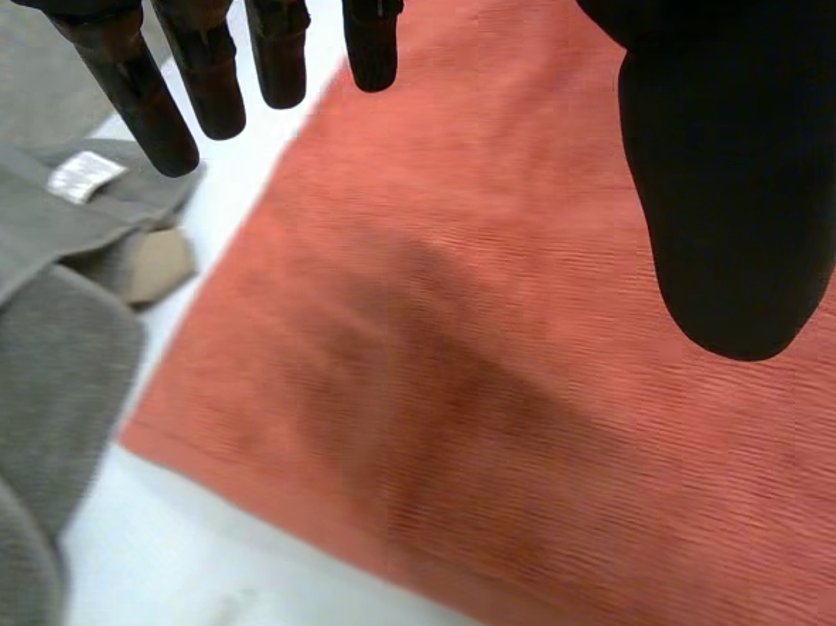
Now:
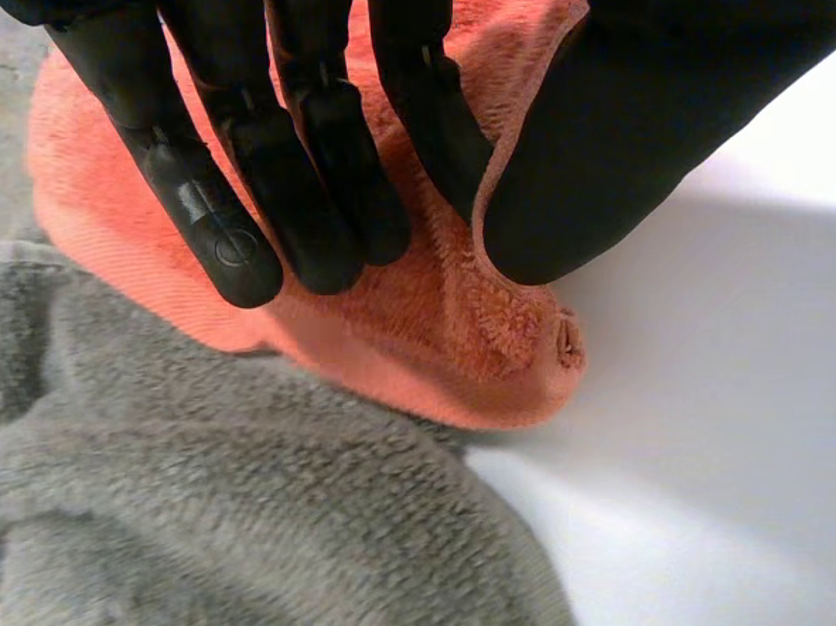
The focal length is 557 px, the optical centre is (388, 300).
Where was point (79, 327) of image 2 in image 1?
out of view
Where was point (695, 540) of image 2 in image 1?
[113, 594]
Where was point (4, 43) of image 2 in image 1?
out of view
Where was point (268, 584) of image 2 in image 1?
out of view
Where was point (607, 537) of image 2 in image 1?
[88, 588]
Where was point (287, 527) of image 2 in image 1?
out of view
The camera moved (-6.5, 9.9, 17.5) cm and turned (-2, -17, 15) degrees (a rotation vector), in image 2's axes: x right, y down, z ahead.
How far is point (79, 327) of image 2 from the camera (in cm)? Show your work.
In image 1: out of view, so can't triangulate
Depth by eye ≈ 19.9 cm
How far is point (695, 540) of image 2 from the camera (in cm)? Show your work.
In image 1: (113, 594)
Lens distortion: small
Corrected for the turn = (113, 594) rotated by (2, 17, -15) degrees = (371, 584)
Shift in x = 371 − 695 = -324 px
Pixels from centre = 371 − 388 = -17 px
Depth = (focal length × move right − pixels from centre × move ahead) ÷ shift = (557 × (-6.5) − (-17) × 17.5) ÷ (-324) = (-3620.5 − (-297.5)) ÷ (-324) = -3323 ÷ (-324) = 10.3 cm
